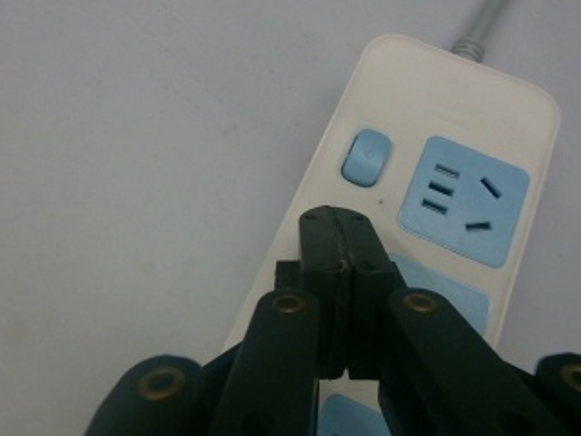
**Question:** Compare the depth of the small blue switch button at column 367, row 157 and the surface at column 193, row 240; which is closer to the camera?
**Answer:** the small blue switch button at column 367, row 157

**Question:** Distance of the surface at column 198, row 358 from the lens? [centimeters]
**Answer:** 13.6 centimeters

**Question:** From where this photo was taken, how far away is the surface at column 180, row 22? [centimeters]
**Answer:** 17.3 centimeters

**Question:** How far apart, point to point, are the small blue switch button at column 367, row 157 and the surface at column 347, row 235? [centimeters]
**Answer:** 4.3 centimeters

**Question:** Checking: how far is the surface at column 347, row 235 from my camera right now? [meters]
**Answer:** 0.087 meters

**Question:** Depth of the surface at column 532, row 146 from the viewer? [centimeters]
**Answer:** 12.4 centimeters

